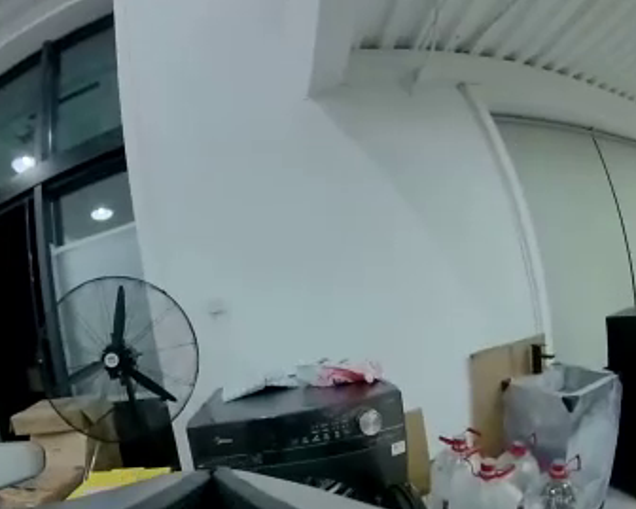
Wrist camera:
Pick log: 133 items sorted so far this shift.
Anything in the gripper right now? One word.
Nothing
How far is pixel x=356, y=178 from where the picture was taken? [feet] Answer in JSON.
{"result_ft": 6}
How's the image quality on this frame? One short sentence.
It's a bit soft and low-res, but bright enough to make out the main objects.
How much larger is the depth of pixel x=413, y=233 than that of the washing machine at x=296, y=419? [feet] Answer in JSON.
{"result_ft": 3}
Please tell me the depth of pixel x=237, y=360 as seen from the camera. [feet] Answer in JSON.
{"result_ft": 4}
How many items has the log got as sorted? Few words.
133 items
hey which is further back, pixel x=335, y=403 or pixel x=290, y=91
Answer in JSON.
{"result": "pixel x=290, y=91"}
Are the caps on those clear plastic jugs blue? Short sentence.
No, the caps on the jugs are red.
